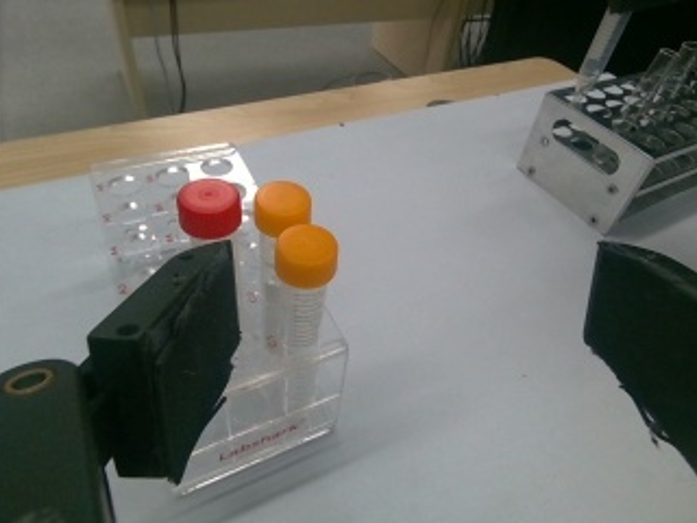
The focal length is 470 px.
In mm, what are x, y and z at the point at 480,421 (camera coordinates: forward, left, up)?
(248, -70, -85)

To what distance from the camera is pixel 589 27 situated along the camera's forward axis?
1182 mm

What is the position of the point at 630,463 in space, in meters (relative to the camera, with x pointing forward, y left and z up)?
(0.238, -0.146, -0.104)

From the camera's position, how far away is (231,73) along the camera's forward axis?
2.012 meters

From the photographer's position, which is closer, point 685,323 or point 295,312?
point 685,323

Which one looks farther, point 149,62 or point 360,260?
point 149,62

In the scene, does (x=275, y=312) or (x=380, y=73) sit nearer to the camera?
(x=275, y=312)

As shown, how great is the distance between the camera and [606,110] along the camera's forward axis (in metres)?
0.357

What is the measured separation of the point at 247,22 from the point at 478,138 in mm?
1246

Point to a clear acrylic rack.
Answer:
(262, 421)

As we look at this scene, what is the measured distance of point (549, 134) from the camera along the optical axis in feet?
1.251

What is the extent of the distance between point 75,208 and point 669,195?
0.459 m

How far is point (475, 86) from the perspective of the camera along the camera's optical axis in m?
0.585

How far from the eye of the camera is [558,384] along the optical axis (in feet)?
0.879

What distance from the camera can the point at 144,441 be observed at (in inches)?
2.64

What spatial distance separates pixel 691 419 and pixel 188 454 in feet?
0.258

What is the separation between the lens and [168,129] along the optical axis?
451mm

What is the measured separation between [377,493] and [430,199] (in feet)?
0.758
